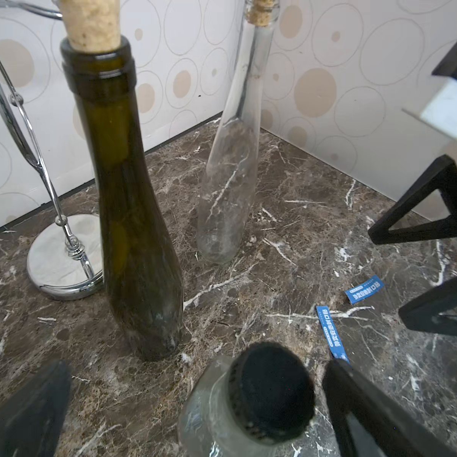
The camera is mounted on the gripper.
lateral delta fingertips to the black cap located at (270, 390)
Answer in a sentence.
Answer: The TCP must translate sideways to align with the black cap located at (270, 390), by 25 millimetres to the right.
